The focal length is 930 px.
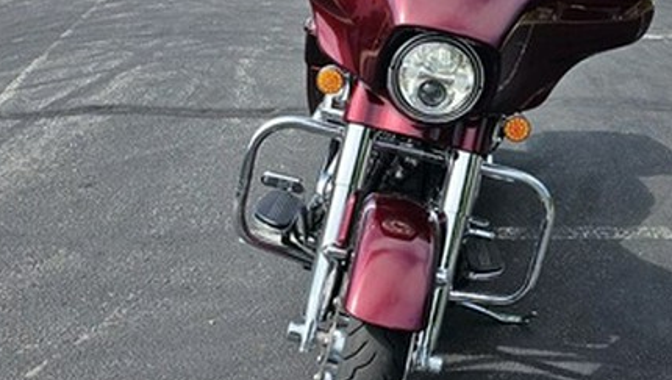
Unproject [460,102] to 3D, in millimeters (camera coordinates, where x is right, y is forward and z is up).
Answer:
(324, 2399, 228)

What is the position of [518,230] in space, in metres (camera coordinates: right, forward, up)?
(0.83, 4.21, -0.18)

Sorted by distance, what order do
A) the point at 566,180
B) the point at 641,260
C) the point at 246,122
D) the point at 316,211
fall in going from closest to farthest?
the point at 316,211
the point at 641,260
the point at 566,180
the point at 246,122

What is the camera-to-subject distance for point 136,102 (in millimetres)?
5905

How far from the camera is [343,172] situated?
2.68 metres

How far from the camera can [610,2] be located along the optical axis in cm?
257

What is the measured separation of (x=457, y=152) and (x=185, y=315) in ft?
4.67

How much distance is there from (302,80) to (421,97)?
399 cm

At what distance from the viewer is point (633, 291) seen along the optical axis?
367 cm

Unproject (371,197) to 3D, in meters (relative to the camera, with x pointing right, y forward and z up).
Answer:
(0.10, 2.61, -0.02)

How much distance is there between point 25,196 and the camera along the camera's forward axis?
181 inches

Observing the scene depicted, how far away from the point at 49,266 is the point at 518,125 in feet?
6.89

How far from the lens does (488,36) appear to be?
7.65 ft

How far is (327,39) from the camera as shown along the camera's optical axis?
9.01ft

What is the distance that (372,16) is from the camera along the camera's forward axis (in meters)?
2.47

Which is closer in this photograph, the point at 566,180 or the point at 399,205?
the point at 399,205

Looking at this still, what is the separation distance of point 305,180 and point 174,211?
679 mm

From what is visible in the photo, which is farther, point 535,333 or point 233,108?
point 233,108

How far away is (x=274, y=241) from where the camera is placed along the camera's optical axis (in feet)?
9.83

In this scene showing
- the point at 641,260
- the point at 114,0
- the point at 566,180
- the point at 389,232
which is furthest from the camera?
the point at 114,0

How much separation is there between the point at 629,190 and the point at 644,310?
1.20 m

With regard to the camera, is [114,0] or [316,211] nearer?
[316,211]

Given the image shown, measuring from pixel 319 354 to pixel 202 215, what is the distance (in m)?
1.36
